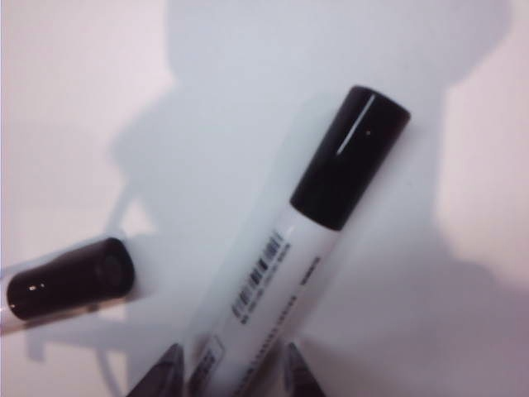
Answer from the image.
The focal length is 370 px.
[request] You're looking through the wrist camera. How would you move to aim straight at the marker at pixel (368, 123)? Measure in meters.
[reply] Right 0.030 m / up 0.053 m
